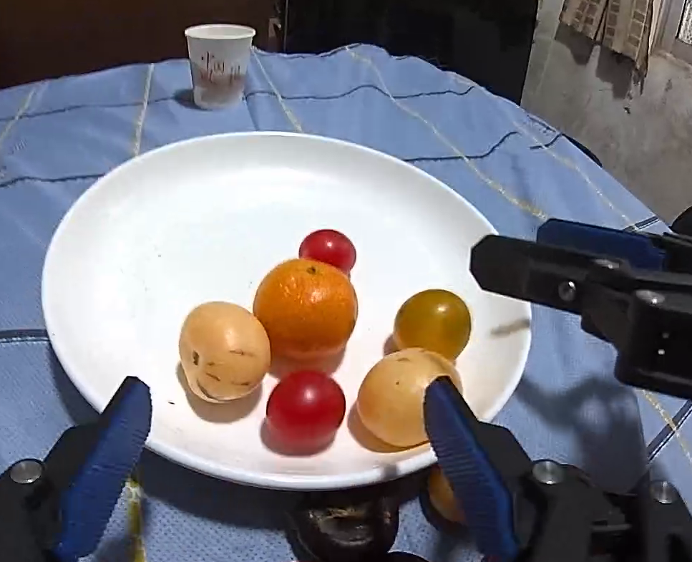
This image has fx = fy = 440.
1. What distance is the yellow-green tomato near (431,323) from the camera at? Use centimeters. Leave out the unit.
19.3
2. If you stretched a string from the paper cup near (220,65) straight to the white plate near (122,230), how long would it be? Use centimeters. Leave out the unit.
24.2
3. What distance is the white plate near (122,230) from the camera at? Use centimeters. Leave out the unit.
22.8
